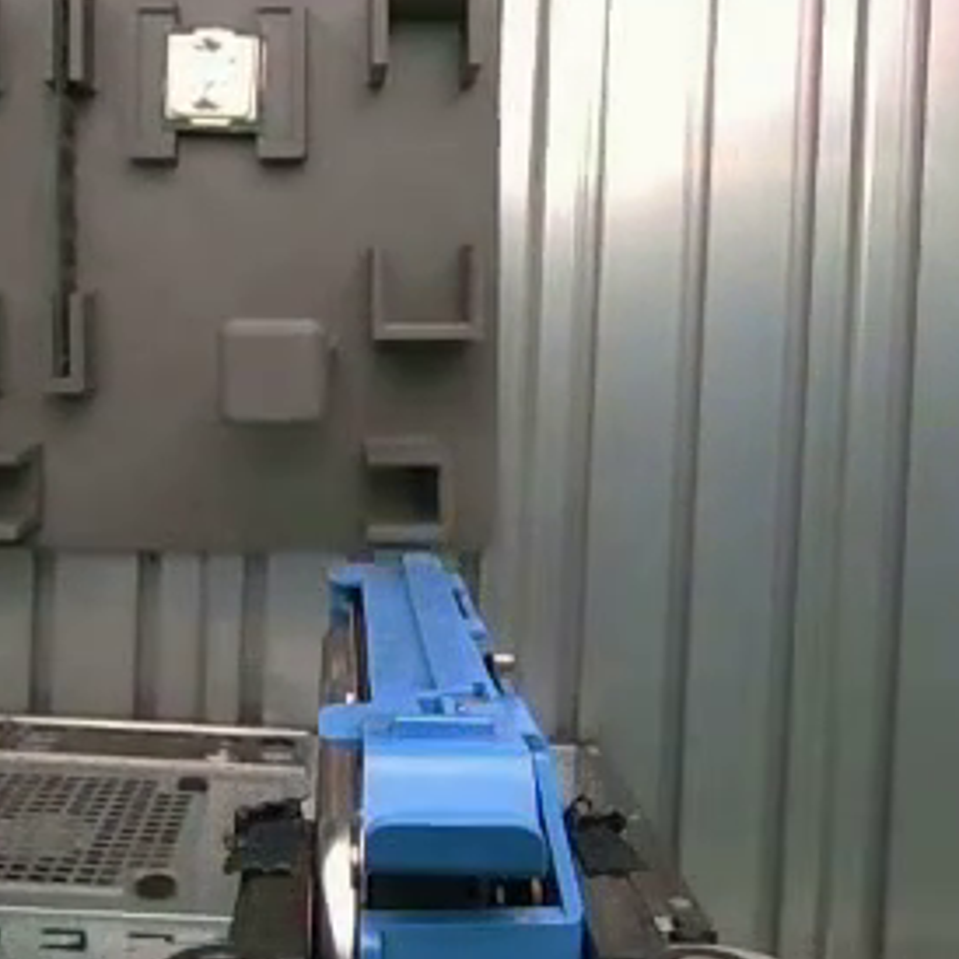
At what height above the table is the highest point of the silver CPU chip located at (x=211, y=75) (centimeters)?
2.1 cm
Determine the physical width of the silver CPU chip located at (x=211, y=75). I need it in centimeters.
3.4 cm
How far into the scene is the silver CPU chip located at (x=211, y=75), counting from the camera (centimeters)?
49.4 cm
